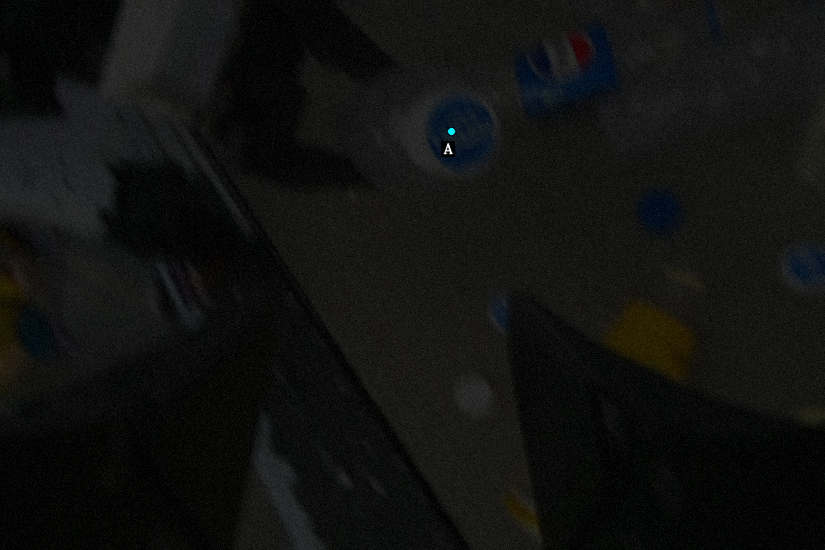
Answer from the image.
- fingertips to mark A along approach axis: 7.0 cm
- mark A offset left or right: Right: 2.0 cm
